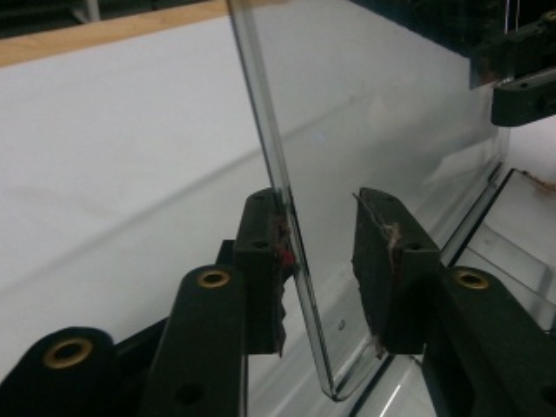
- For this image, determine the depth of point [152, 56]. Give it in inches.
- 12.3 inches
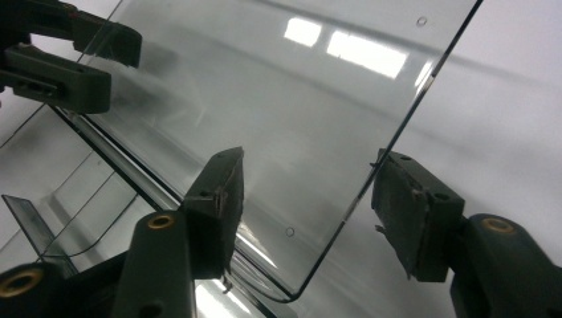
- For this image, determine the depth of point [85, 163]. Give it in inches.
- 7.9 inches
